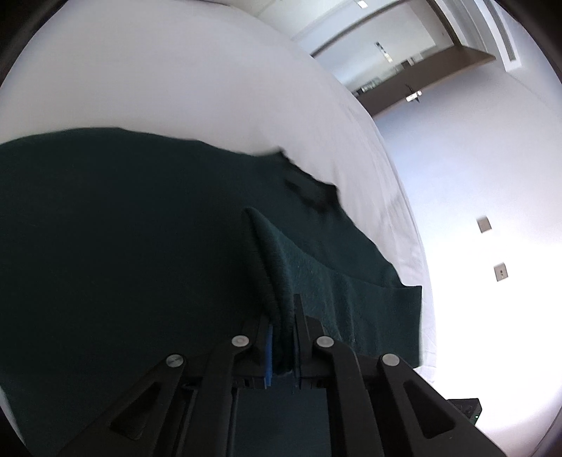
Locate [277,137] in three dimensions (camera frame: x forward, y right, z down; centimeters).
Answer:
(27.4, -0.3, -14.2)

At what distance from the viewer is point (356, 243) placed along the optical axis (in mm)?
297

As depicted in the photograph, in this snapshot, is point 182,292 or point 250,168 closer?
point 182,292

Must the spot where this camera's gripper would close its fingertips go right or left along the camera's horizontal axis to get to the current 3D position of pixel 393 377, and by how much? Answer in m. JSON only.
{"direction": "right", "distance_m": 0.039}

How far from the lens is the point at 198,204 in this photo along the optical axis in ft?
0.506

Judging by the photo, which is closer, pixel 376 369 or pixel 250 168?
pixel 376 369

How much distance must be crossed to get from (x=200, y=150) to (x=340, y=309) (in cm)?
21.4

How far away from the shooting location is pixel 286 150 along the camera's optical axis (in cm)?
27.6

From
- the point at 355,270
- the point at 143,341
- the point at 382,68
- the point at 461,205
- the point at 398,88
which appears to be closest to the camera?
the point at 143,341

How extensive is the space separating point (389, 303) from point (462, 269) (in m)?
1.288

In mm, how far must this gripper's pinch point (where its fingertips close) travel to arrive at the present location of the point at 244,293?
36

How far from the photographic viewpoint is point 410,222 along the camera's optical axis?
1.903ft

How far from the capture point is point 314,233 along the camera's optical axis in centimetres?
24.1

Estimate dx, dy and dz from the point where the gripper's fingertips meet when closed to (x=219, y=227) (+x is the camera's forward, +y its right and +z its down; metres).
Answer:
(0.029, -0.046, -0.045)

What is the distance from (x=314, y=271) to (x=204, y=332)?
4.72 inches

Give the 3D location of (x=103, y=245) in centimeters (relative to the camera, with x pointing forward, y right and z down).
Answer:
(9.7, -10.6, 0.3)

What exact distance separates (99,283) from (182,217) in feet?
0.244

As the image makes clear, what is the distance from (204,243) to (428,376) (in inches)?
23.67

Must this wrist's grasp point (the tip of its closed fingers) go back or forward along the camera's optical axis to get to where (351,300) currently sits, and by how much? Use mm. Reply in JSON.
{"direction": "forward", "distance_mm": 105}

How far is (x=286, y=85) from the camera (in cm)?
38.8

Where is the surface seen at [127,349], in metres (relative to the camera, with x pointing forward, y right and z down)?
(0.089, -0.088, 0.063)

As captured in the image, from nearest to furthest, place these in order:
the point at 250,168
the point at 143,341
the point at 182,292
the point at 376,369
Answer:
1. the point at 376,369
2. the point at 143,341
3. the point at 182,292
4. the point at 250,168

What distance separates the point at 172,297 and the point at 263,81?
15.67 inches

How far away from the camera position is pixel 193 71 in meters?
0.212

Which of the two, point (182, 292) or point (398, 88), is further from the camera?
point (398, 88)

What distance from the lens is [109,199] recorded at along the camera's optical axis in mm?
106

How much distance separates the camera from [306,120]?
1.208ft
